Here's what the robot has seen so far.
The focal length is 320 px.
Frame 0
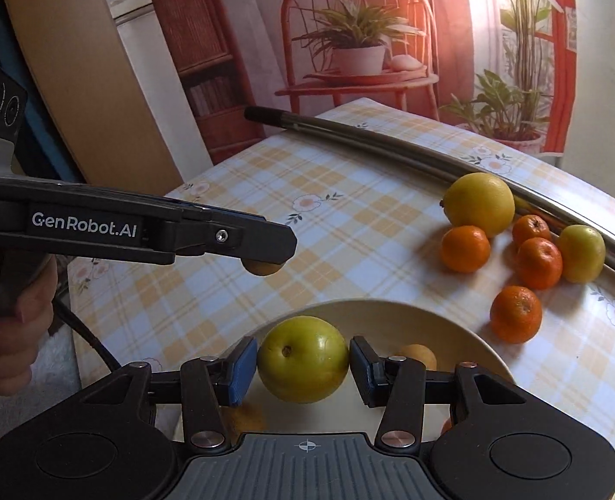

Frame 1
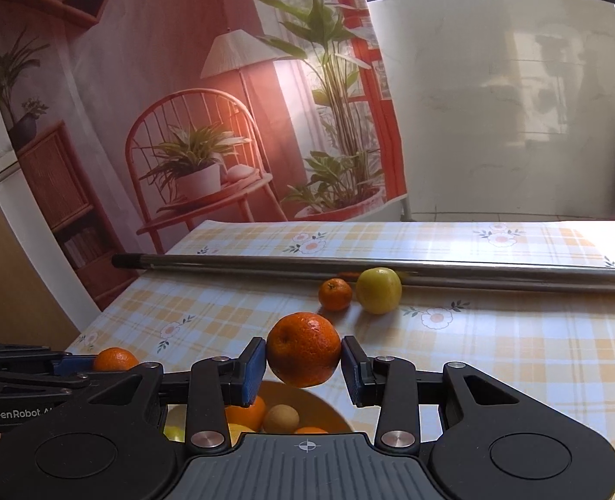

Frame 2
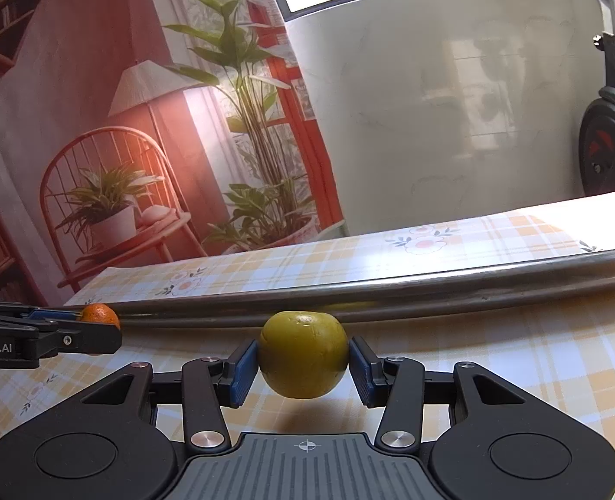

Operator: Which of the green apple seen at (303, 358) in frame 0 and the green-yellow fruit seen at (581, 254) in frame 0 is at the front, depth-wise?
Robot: Should be the green apple.
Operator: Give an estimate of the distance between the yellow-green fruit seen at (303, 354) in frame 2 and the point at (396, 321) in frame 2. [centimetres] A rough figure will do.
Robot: 10 cm
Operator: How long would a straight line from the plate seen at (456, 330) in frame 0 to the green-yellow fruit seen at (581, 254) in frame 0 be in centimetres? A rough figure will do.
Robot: roughly 13 cm
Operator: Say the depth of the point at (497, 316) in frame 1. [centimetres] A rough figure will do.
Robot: Estimated at 27 cm.
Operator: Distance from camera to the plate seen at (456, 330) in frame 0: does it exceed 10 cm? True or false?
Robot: True.
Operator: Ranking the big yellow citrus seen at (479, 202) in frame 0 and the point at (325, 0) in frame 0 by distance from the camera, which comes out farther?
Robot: The farther one is the point at (325, 0) in frame 0.
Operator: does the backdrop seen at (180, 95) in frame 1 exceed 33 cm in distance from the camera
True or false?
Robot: True.
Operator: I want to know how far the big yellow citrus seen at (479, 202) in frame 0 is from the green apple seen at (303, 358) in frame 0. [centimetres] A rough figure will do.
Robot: Best guess: 19 cm.
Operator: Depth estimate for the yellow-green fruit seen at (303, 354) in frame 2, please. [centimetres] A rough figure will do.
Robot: The depth is 12 cm.
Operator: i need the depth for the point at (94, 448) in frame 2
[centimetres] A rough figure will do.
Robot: That's 4 cm.
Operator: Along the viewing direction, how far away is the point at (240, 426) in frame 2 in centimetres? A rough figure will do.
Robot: It's roughly 16 cm from the lens.
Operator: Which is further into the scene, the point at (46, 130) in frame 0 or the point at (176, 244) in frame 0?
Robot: The point at (46, 130) in frame 0 lies farther out.
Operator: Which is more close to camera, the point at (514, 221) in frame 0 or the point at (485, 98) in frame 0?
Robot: That's the point at (514, 221) in frame 0.
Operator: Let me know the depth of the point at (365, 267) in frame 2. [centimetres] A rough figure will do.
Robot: Roughly 28 cm from the viewpoint.
